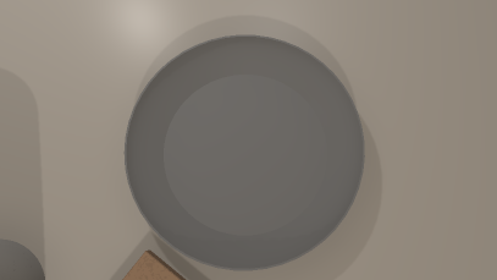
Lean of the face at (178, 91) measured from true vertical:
54°
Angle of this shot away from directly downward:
13°
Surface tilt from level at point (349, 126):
44°
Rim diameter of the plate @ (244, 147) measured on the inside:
21 cm
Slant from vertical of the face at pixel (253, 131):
90°
